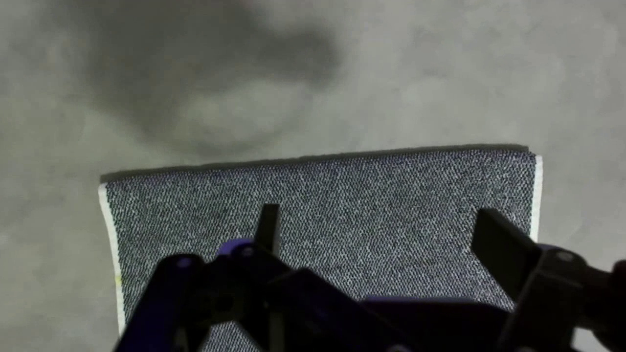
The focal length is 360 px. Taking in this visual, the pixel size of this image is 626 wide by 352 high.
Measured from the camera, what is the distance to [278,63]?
350mm

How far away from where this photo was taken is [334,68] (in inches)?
13.82

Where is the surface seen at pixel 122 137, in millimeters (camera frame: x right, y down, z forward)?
(-191, -41, 360)

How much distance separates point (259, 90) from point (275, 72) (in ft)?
0.08

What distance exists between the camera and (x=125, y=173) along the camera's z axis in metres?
0.36

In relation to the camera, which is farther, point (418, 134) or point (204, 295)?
point (418, 134)

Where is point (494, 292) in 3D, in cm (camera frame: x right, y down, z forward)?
(18.7, 11.8, 37.2)

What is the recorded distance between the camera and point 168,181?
1.160 ft

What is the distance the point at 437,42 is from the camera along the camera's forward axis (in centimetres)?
34.8

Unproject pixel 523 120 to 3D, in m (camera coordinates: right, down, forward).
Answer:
(0.210, -0.058, 0.361)

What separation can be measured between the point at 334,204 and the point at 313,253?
0.182 ft

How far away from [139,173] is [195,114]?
8.5cm

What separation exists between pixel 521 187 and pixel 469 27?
164 millimetres

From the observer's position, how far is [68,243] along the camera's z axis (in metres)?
0.38

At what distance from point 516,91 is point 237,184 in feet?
0.95

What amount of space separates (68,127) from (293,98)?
0.741 feet

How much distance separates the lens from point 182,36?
1.135ft

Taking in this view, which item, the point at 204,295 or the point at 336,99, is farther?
the point at 336,99

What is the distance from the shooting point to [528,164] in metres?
0.35

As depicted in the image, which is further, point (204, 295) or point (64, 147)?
point (64, 147)

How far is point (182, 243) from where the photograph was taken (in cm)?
36.4
